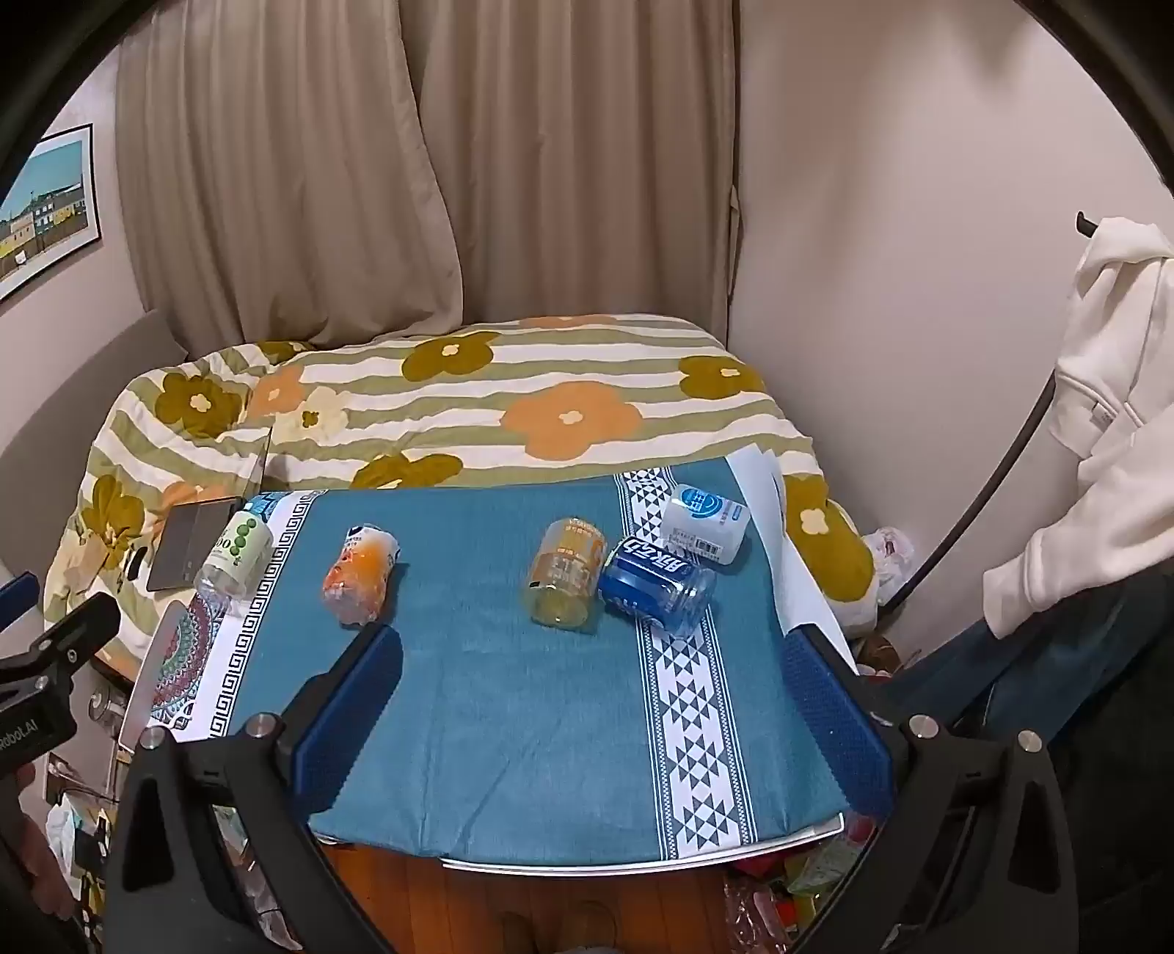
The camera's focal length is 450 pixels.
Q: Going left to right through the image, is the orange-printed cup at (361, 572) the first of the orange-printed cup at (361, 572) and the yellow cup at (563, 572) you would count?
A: yes
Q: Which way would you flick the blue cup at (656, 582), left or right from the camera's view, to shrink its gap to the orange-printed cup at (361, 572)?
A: left
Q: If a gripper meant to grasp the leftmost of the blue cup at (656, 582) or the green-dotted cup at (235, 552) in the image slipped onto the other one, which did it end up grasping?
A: the blue cup
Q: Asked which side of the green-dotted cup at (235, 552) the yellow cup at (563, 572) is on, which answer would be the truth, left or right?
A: right
